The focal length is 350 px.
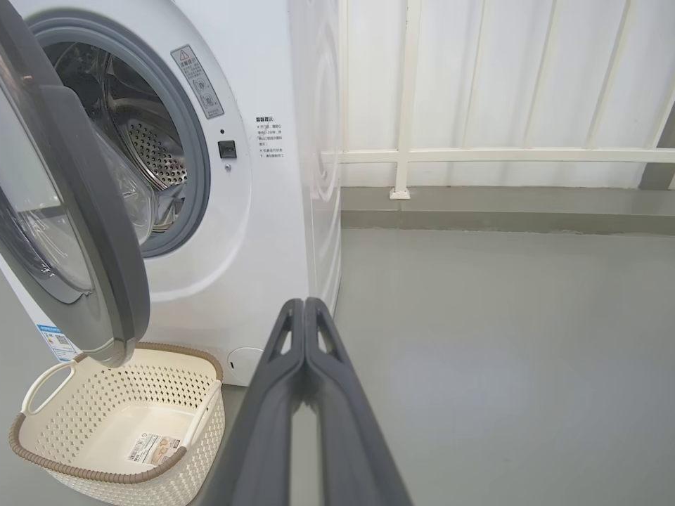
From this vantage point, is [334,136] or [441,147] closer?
[334,136]

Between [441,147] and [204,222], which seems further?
[441,147]

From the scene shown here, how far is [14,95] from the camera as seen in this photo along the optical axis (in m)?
0.184

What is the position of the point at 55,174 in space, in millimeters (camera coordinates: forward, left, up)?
(201, 184, 51)

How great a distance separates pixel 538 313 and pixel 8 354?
1178mm

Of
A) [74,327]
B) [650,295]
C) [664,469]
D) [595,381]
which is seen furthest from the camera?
[650,295]

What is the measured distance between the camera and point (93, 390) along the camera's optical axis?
0.532 meters

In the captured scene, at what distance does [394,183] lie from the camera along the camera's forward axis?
1.219m

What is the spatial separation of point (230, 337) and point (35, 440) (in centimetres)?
31.0

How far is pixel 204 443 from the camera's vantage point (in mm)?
439

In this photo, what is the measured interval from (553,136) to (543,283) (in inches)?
19.28

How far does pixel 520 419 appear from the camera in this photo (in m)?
0.569

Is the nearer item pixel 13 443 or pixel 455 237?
pixel 13 443

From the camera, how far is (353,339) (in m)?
0.725

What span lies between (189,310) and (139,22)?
380 millimetres

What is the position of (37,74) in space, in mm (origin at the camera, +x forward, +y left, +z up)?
(193, 191, 116)

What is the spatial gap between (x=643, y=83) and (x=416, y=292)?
868 millimetres

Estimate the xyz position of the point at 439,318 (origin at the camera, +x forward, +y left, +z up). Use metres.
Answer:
(0.784, -0.216, -0.141)

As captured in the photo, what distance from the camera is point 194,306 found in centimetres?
50.6

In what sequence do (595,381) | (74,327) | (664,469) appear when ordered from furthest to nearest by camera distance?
(595,381) > (664,469) > (74,327)

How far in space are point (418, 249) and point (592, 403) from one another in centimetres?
54.7

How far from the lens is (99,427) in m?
0.537

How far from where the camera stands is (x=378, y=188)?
1.235 metres
